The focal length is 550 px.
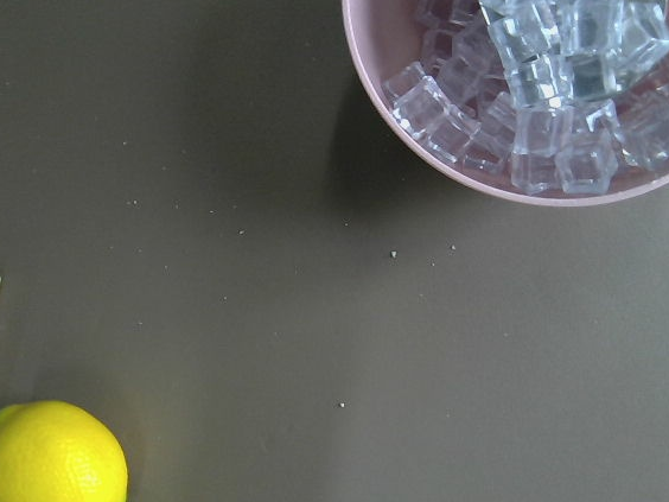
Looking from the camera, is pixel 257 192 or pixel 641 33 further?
pixel 257 192

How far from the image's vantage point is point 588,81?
0.856ft

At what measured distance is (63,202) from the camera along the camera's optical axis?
0.37m

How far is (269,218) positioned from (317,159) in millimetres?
49

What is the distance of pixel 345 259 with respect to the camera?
1.147 ft

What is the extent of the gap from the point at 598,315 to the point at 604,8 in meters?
0.18

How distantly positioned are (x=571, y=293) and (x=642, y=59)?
143 mm

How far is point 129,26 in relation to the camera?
1.209 ft

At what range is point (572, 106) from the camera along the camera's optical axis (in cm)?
26.3

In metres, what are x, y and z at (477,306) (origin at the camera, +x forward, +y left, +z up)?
(0.340, -0.089, -0.035)

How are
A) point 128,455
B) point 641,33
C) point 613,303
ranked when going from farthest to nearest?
point 128,455 → point 613,303 → point 641,33

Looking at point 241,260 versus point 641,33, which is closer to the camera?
point 641,33

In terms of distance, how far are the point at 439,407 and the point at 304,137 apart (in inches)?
7.55

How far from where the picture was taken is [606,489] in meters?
0.33

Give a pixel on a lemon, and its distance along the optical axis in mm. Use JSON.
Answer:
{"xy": [51, 465], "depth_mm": 303}

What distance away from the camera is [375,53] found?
285mm

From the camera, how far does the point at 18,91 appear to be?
37.6 cm

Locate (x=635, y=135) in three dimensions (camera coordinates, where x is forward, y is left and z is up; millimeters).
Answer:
(264, -148, 57)
